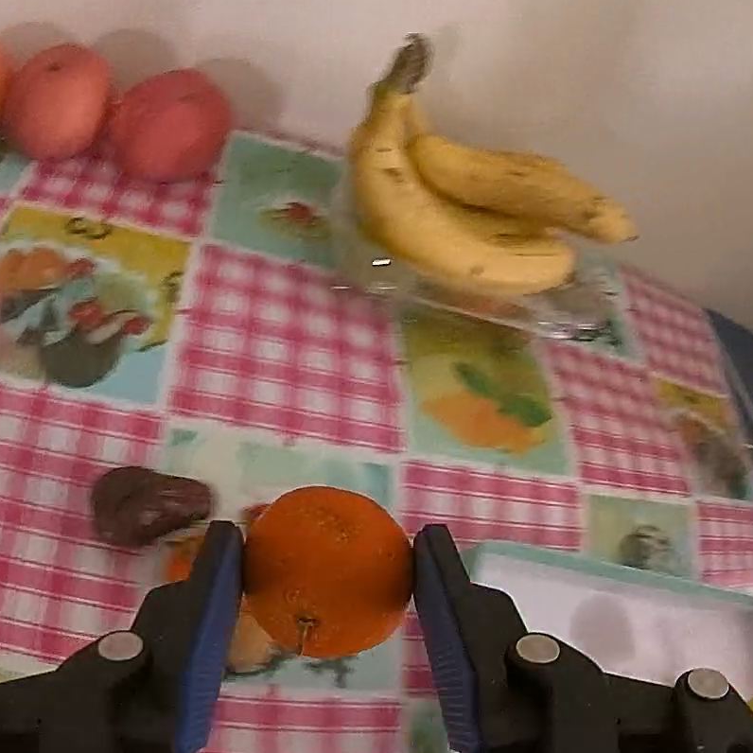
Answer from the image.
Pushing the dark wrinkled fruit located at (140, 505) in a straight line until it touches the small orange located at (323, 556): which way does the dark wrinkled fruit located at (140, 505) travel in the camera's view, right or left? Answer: right
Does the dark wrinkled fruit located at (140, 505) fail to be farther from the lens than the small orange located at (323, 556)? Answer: no
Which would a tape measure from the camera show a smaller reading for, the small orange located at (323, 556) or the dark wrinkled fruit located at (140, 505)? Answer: the small orange
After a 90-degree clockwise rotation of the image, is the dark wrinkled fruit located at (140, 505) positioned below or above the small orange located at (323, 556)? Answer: above
